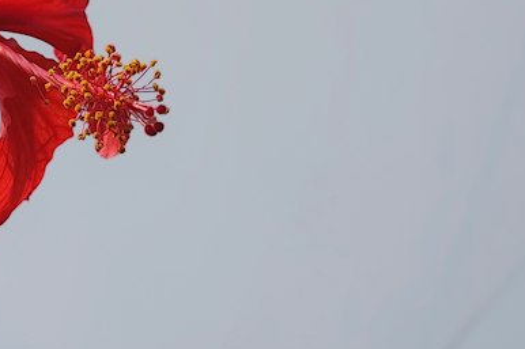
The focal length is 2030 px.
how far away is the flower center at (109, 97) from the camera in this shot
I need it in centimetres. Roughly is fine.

About 53 cm from the camera.

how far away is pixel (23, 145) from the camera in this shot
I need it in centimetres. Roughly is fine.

About 54 cm from the camera.

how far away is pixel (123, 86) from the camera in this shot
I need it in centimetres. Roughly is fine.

About 54 cm from the camera.

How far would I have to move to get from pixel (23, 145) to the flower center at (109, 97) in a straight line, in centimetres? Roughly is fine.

~3 cm

